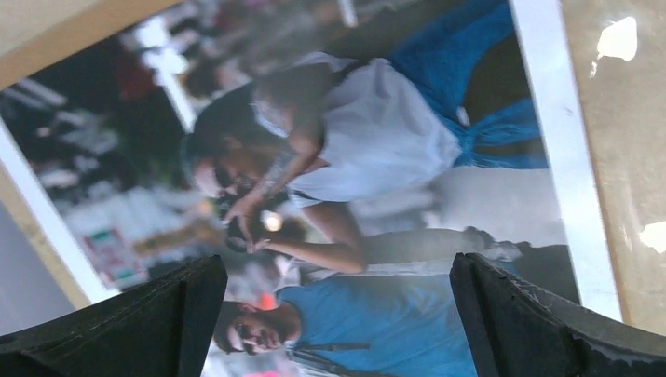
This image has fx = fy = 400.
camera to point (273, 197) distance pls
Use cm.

21.1 cm.

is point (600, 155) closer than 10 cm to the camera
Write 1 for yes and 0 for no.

0

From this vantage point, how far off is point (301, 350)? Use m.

0.241 m.

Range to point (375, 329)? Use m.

0.223 m.

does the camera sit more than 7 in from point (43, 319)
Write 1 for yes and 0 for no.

1

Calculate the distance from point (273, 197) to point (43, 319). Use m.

0.219 m.

